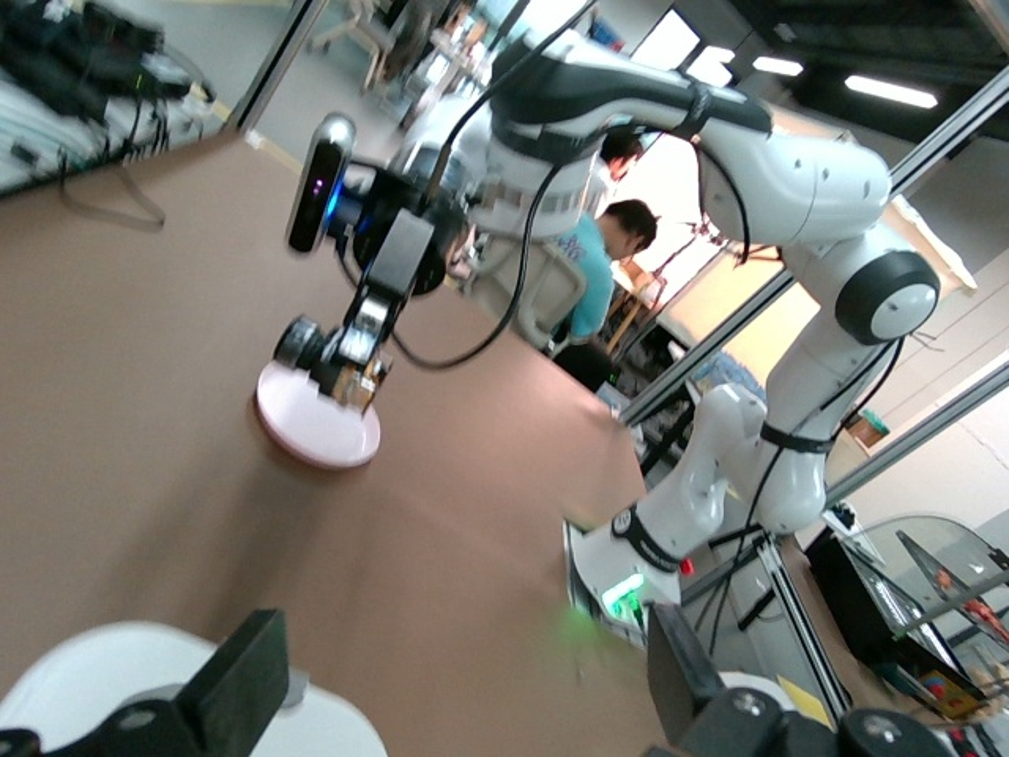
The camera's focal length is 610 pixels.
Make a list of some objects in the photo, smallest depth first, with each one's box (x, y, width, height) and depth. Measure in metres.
white round plate: [0, 621, 386, 136], 0.341 m
white round plate: [255, 361, 125, 107], 0.811 m

